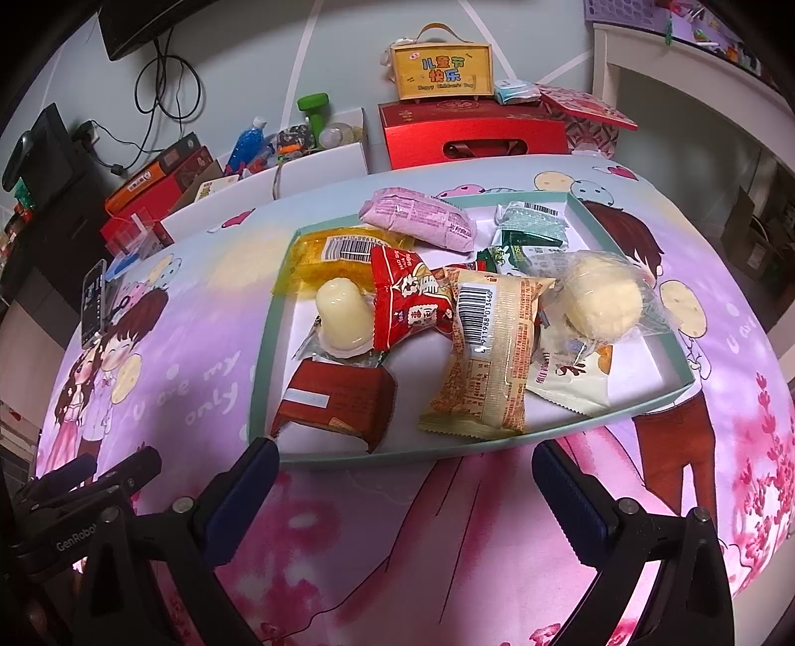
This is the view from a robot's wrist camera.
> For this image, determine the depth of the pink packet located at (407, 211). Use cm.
about 23.4 cm
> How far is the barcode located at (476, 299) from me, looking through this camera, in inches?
about 6.2 in
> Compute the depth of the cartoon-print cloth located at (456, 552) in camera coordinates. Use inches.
about 5.5 in
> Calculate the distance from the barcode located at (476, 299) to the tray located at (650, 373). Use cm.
about 14.9 cm
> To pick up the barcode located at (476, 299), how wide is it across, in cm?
about 1.9 cm
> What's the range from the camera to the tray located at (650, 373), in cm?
about 16.9 cm
